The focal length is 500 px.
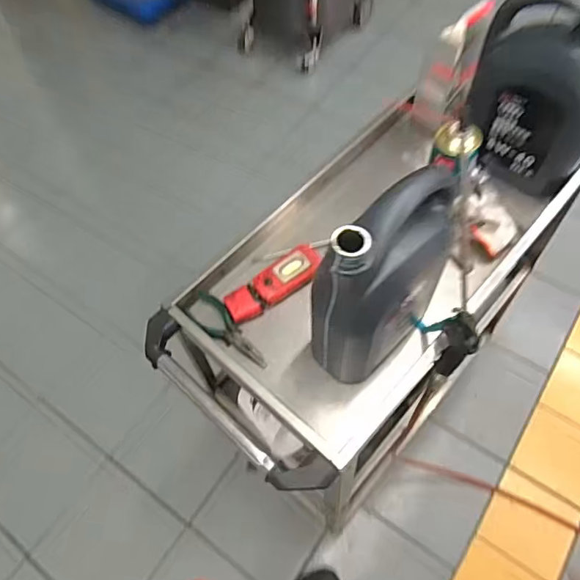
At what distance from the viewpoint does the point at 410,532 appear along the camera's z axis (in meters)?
1.32

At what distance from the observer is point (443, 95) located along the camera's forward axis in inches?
35.53

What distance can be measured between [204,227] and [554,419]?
138.3 cm

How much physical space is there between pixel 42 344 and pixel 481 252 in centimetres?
163.1

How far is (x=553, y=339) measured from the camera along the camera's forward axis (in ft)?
5.54

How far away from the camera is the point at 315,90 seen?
2.30 meters

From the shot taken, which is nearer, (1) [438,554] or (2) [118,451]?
(1) [438,554]

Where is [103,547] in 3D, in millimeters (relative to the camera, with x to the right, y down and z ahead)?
(-537, 741, 1445)

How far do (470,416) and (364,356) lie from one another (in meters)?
0.93

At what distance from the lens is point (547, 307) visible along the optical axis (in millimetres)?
1738

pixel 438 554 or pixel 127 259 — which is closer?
pixel 438 554

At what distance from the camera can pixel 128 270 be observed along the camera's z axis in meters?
2.05

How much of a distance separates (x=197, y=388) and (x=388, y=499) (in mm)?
878

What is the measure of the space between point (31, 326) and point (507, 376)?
64.42 inches

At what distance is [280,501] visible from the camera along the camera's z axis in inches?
52.71

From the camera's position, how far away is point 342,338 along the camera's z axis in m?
0.62

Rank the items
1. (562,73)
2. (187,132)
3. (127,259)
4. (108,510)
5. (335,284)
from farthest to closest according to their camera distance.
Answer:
(187,132), (127,259), (108,510), (562,73), (335,284)

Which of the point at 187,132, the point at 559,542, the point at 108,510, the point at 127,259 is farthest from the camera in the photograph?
the point at 187,132

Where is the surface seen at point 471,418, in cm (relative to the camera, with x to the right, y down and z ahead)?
(50.8, 35.9, 143.7)

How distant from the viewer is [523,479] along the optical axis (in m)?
1.36

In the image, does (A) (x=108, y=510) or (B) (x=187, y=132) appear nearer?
(A) (x=108, y=510)

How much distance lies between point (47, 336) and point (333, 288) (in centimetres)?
164.9

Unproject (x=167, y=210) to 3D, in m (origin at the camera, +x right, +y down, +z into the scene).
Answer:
(-0.515, -0.333, 2.101)
